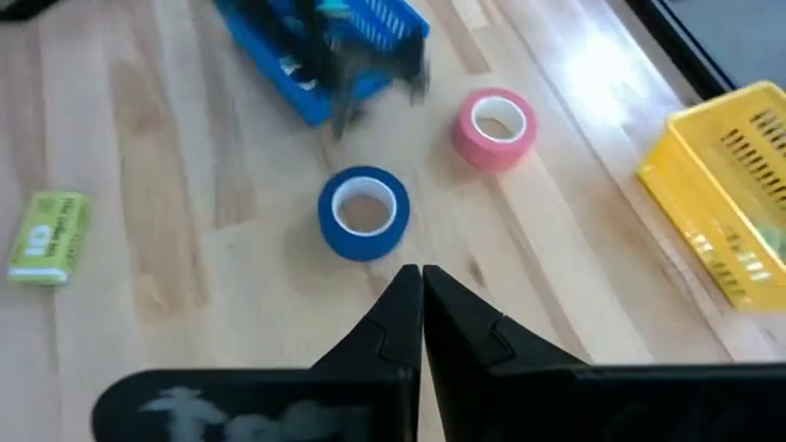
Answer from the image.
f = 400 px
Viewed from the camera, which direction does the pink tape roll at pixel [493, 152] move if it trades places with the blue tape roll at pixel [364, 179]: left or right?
left
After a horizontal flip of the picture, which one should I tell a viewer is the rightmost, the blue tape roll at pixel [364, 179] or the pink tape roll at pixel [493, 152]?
the blue tape roll
